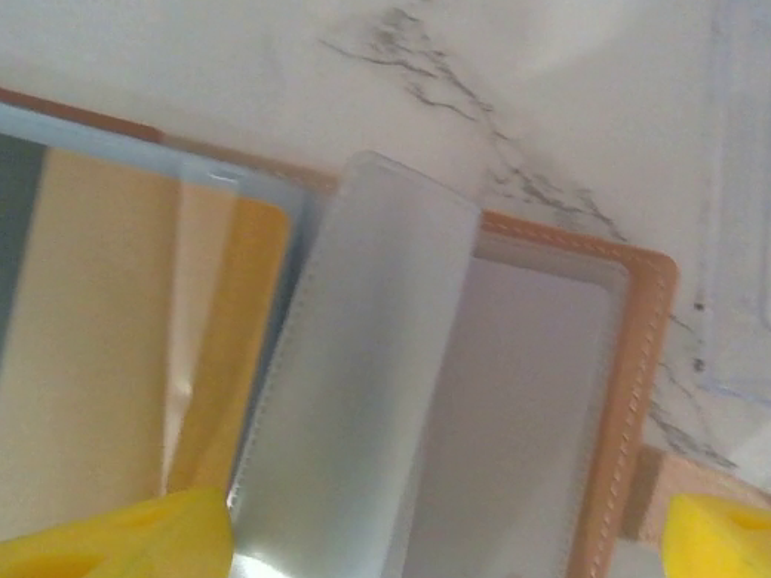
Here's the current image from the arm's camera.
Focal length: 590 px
> Suppose the arm on whichever side of the frame is closer handles the tan card near [104, 337]. Is that the left-side arm?
yes
> Which side of the photo is the holder near [623, 427] not on, right or left?
left
> Which way does the tan card near [104, 337] travel if it's shoved outward, away from the photo's middle, left or right?
left
